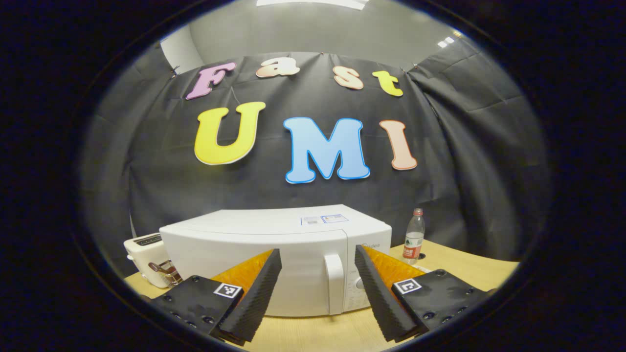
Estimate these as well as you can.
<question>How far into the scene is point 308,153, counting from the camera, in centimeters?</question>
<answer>64.2 cm</answer>
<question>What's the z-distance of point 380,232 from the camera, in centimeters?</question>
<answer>20.6 cm</answer>
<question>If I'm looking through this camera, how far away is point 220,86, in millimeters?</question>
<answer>633 mm</answer>
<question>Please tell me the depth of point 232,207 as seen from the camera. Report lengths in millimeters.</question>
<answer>559 mm</answer>
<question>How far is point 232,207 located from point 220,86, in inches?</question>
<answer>30.4 in</answer>
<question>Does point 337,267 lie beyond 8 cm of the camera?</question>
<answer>Yes</answer>
